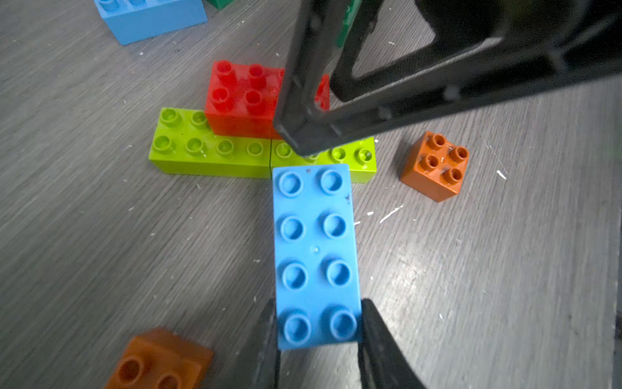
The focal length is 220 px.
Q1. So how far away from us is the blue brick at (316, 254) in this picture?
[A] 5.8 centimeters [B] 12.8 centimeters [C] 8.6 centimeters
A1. C

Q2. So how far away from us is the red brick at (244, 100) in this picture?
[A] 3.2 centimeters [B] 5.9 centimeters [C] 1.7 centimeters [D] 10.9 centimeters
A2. D

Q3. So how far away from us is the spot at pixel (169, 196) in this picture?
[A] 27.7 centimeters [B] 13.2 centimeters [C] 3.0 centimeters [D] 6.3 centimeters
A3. B

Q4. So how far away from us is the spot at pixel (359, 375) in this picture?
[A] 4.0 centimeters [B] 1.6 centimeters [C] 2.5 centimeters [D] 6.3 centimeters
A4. D

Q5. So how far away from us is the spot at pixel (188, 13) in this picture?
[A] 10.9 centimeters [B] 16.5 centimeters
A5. B

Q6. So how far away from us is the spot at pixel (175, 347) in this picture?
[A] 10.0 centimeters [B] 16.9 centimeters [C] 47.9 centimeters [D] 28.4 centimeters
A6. A

